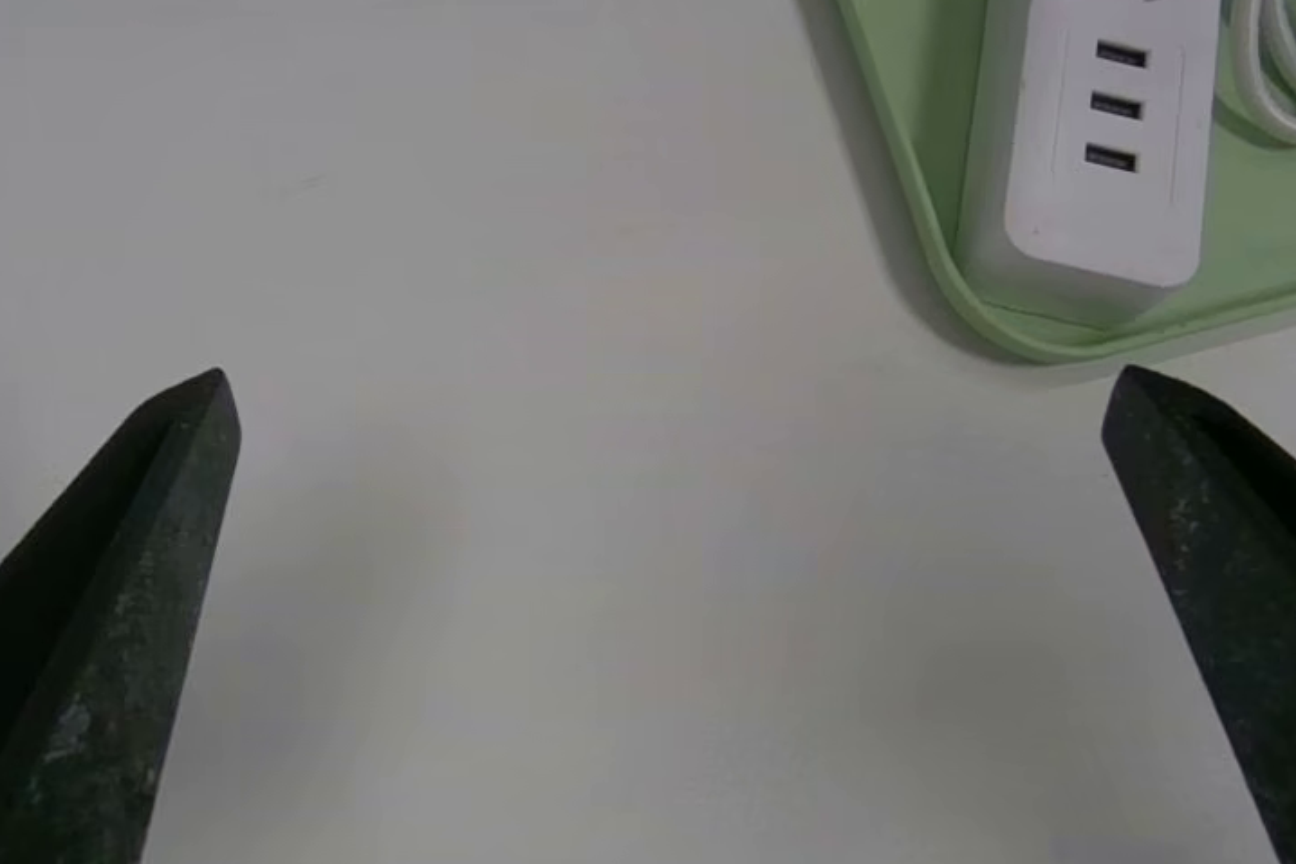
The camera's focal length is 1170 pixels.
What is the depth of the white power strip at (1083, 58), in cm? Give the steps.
True size ≈ 5.5 cm
Endpoints: (983, 46), (1214, 74)
Apparent size = √((1214 − 983)² + (74 − 46)²) = 233 px
Depth = focal length × true size ÷ apparent size = 1170 × 5.5 ÷ 233 = 27.6 cm
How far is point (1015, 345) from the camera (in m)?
0.289
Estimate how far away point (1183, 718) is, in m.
0.281
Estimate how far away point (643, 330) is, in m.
0.294
